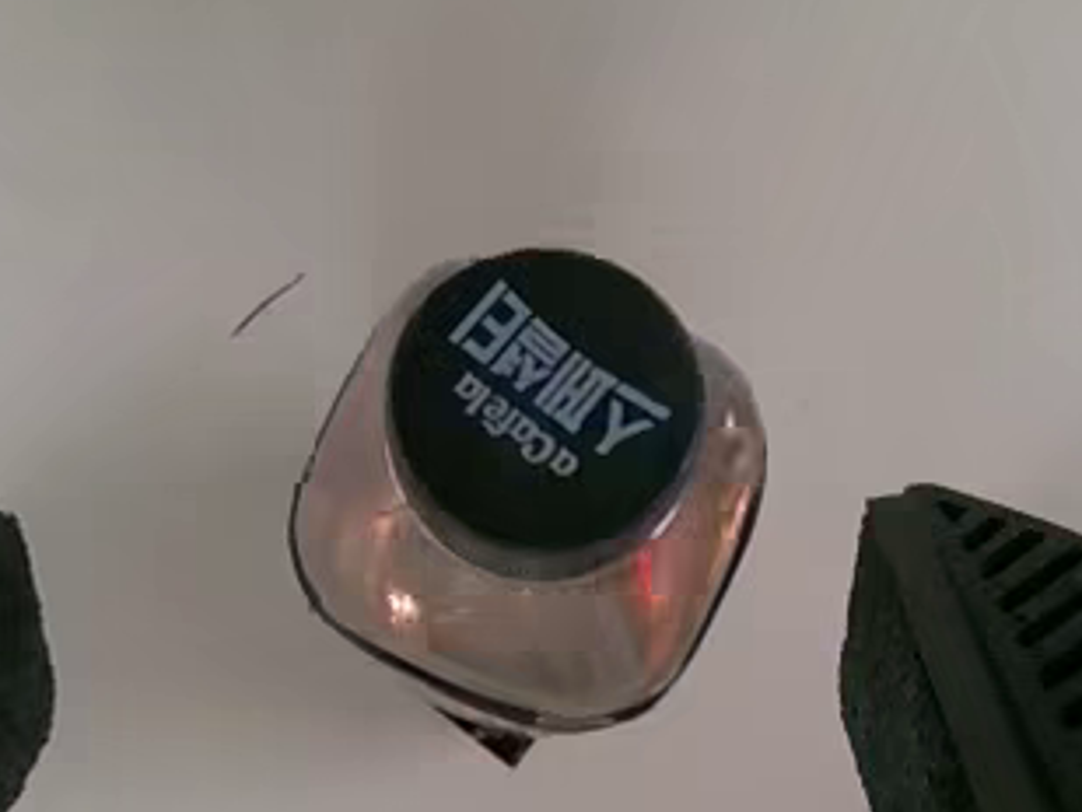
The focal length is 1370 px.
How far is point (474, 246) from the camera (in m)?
0.342
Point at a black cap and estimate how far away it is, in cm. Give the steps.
Pixel: (544, 372)
Edge pixels: (390, 404), (702, 404)
Size in the image = 702 − 390 = 312 px
Physical size ≈ 3.6 cm
Distance = focal length × physical size / size in the image = 1370 × 3.6 / 312 = 15.8 cm
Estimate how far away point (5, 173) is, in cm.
34.0
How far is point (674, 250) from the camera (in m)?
0.344
